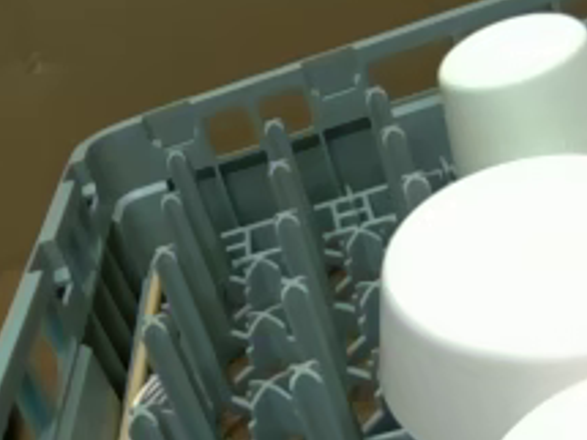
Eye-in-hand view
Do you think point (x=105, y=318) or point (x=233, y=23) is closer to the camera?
Weighing point (x=105, y=318) against point (x=233, y=23) for camera distance, the nearer is point (x=105, y=318).

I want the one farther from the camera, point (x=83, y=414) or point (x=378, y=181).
Of point (x=83, y=414) and point (x=378, y=181), the one with the larger depth is point (x=378, y=181).

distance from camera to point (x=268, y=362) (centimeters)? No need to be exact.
The depth at point (x=268, y=362) is 41 cm.

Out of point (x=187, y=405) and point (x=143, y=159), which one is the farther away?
Comparing point (x=143, y=159) and point (x=187, y=405), the more distant object is point (x=143, y=159).

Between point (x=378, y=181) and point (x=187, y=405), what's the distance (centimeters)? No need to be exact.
The estimated distance from point (x=187, y=405) to point (x=378, y=181) is 22 cm.

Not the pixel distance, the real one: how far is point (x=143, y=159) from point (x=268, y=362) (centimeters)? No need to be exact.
The vector from point (x=143, y=159) to point (x=268, y=362) has a length of 16 cm.

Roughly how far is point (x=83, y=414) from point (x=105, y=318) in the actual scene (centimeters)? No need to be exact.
A string stretched from point (x=83, y=414) to point (x=105, y=318) would measure 8 cm.

